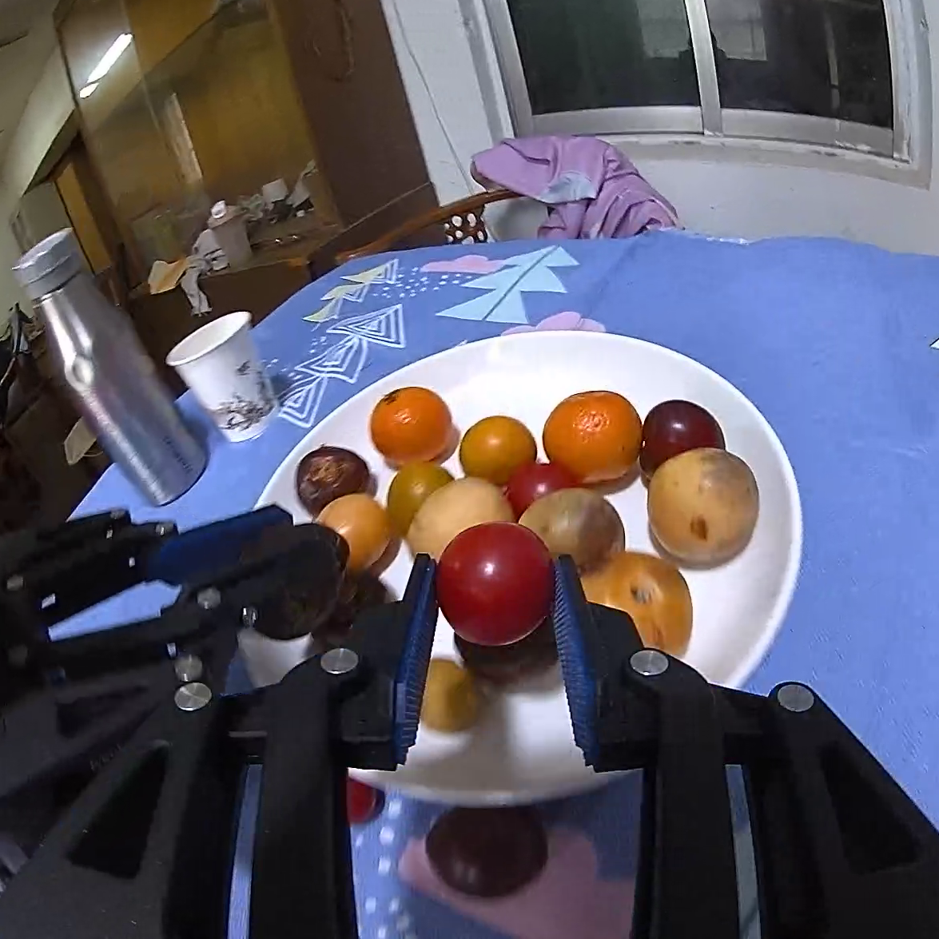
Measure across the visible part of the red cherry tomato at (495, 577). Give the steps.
Actual size ~ 3.1 cm
Edge pixels: (495, 523), (495, 645)
Apparent size = 645 - 523 = 122 px
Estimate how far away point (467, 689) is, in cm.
15.3
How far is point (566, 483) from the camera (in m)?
0.21
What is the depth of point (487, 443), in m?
0.23
